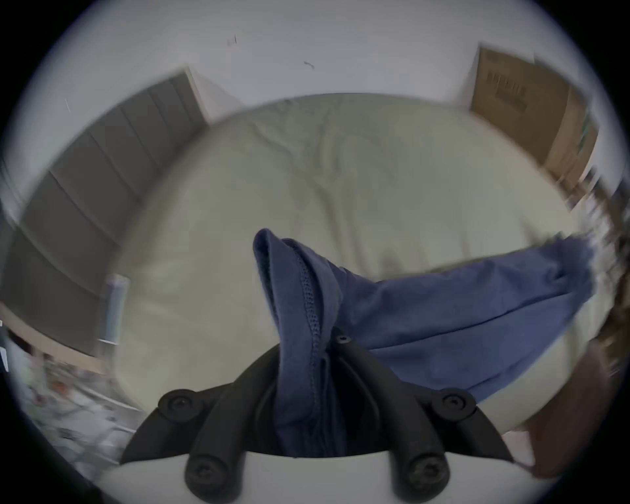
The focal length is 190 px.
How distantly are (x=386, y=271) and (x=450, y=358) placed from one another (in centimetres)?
12.2

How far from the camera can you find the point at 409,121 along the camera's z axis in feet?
1.274

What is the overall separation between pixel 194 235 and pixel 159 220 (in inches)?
10.91

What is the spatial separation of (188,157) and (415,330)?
890mm

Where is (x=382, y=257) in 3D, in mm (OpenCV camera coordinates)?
(82, 6, 219)

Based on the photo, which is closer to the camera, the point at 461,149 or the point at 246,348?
the point at 246,348

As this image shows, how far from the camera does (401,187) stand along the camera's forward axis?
26.7cm

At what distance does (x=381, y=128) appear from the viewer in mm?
387

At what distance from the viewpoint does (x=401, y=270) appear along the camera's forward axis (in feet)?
0.668

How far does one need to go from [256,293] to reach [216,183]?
1.261 ft

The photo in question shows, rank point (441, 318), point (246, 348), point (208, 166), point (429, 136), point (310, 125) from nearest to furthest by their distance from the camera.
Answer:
point (441, 318) → point (246, 348) → point (429, 136) → point (310, 125) → point (208, 166)

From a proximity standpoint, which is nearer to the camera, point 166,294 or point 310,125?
point 166,294

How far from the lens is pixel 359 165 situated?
0.320 meters

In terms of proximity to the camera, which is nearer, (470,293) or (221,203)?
(470,293)

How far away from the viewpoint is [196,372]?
20.1 centimetres

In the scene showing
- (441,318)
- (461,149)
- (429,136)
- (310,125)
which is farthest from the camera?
(310,125)

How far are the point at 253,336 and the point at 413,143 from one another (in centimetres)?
46.6

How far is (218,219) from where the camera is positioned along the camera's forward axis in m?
0.357

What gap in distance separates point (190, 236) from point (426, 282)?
1.478 feet

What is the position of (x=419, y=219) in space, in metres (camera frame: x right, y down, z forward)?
(0.144, -0.046, 0.229)

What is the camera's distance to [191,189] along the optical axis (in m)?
0.509

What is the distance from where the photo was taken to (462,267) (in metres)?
0.178

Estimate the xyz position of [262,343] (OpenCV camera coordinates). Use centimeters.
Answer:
(-6.4, 11.1, 20.6)
